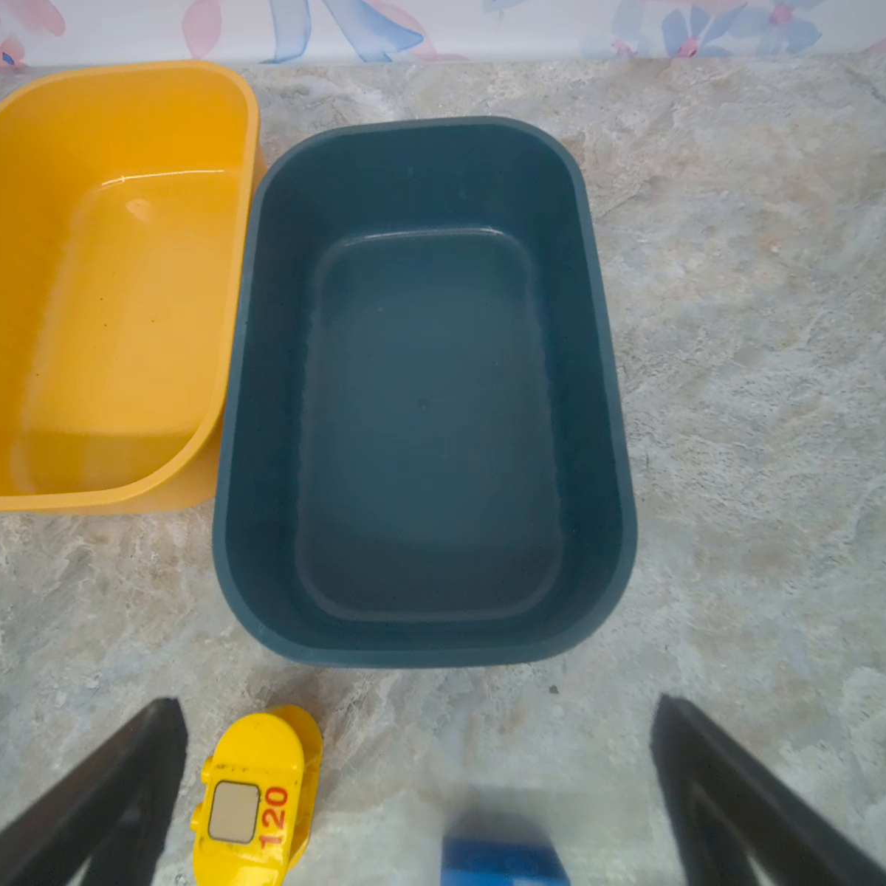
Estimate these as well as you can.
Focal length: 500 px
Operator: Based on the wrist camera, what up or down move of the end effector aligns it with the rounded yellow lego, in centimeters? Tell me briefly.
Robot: Nudge it 12.3 centimetres down.
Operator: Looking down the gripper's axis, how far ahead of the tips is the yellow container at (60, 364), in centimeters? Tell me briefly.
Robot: About 22.8 centimetres along the axis.
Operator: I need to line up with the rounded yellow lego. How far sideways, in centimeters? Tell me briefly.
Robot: That's 6.3 centimetres to the left.
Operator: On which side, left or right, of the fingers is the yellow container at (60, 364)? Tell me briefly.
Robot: I'm going with left.
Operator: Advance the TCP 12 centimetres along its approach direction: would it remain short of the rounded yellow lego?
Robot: no
